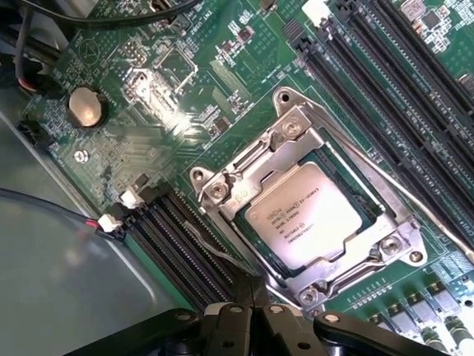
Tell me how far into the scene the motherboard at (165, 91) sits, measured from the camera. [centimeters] About 16.2 cm.
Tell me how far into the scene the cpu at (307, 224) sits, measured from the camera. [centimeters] About 15.2 cm.
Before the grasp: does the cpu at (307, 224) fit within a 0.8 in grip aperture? No.
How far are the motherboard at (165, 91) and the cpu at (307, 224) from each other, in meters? About 0.096 m.
